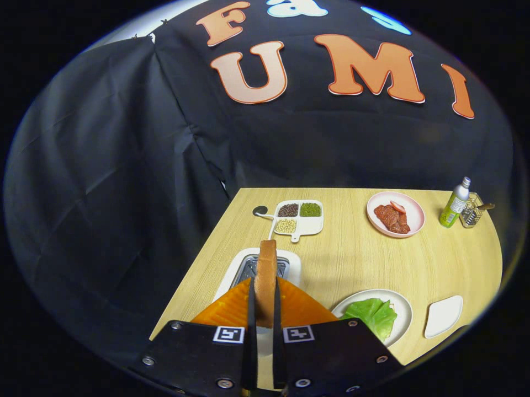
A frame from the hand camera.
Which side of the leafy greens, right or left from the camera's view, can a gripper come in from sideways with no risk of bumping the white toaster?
Right

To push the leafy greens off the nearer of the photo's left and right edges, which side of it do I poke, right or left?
Left

